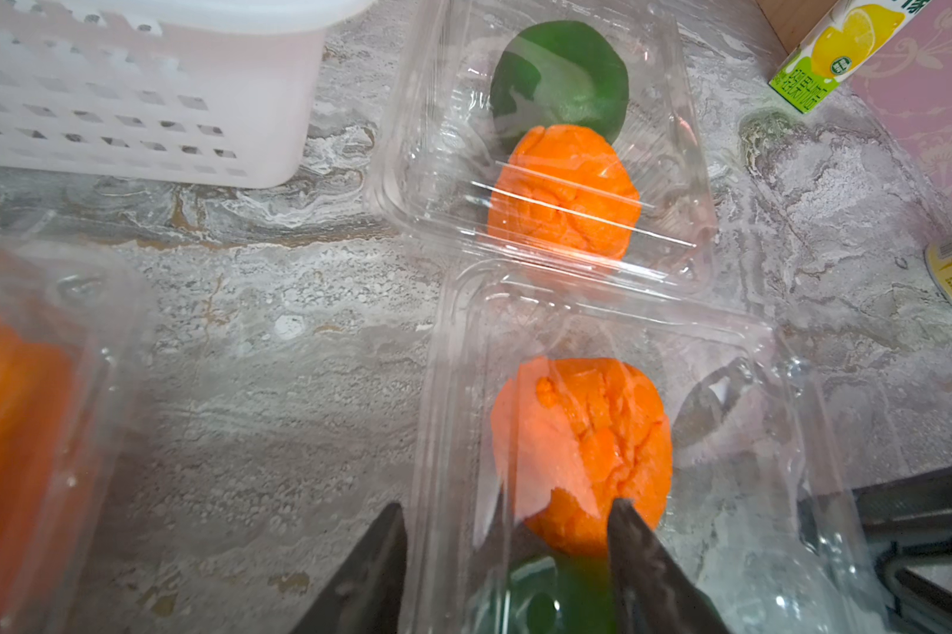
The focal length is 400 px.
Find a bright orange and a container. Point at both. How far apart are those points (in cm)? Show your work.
Bright orange: pixel (565, 196), depth ≈ 17.8 cm
Container: pixel (133, 61), depth ≈ 10.0 cm
Gap in the image plane ≈ 12.1 cm
Depth gap = 17.8 - 10.0 = 7.8 cm
Distance = sqrt(gap in the image plane^2 + depth gap^2) = sqrt(12.1^2 + 7.8^2) = 14.4 cm
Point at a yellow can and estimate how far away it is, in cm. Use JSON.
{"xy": [950, 258], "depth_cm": 30.7}
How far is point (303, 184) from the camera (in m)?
0.186
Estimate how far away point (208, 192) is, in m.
0.171
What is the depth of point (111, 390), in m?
0.133
